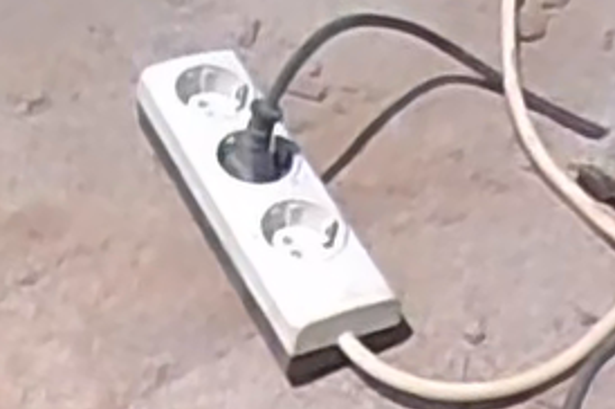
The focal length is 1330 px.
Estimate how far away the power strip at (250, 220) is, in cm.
67.6
